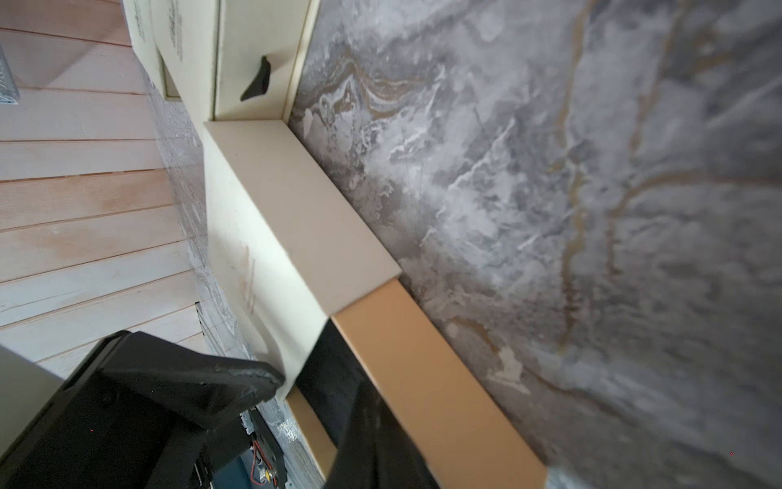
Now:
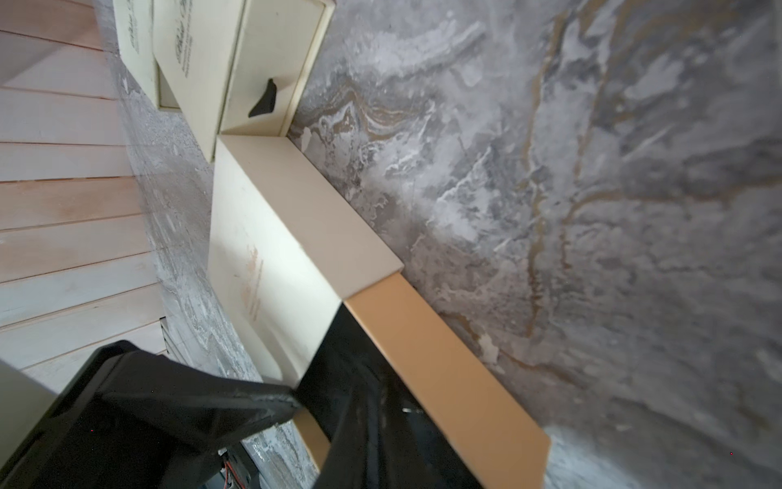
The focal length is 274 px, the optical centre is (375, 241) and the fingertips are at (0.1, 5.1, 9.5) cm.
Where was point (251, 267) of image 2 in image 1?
[245, 264]
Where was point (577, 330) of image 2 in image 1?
[627, 354]
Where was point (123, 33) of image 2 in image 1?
[131, 22]
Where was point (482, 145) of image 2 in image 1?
[503, 117]
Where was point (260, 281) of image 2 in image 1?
[253, 278]
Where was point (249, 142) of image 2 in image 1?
[238, 128]
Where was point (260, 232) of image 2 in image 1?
[249, 229]
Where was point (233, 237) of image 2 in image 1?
[227, 232]
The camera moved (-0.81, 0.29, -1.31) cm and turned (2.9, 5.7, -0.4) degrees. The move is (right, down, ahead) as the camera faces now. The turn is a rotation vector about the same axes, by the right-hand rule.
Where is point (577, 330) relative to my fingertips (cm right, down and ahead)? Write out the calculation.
Match in image 1: (627, 354)
Lens distortion: small
Without the rotation = (627, 354) rotated by (-2.9, -5.7, 0.4) degrees = (585, 362)
Shift in y = 362 - 330 = 32 px
Pixels from centre = 362 - 241 = 121 px
Depth = (focal length * move down - pixels from centre * move ahead) / shift = (274 * 0.29 - 121 * (-1.31)) / 32 = (79.46 - (-158.51)) / 32 = 237.97 / 32 = 7.4 cm
Right of the camera = (x - centre x) * depth / focal length = (577 - 375) * 7.4 / 274 = 5.5 cm
Down from the camera = (y - centre y) * depth / focal length = (330 - 241) * 7.4 / 274 = 2.4 cm
From the fingertips = (right, down, depth) - fingertips = (5.5, 2.4, 7.4) - (0.1, 5.1, 9.5) = (5.4, -2.7, -2.1) cm
Would closing now pinch that exact spot? no
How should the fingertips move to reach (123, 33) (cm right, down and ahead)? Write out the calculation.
Match in image 1: (131, 22)
Lens distortion: small
Without the rotation = (131, 22) rotated by (-2.9, -5.7, 0.4) degrees = (91, 22)
Shift in x = 91 - 123 = -32 px
Pixels from centre = 91 - 375 = -284 px
Depth = (focal length * move right - pixels from centre * move ahead) / shift = (274 * (-0.81) - (-284) * (-1.31)) / (-32) = (-221.94 - 372.04) / (-32) = -593.98 / (-32) = 18.6 cm
Right of the camera: about -17.2 cm
Down from the camera: about -13.3 cm
From the fingertips = (right, down, depth) - fingertips = (-17.2, -13.3, 18.6) - (0.1, 5.1, 9.5) = (-17.3, -18.4, 9.1) cm
Would closing now pinch that exact spot? no
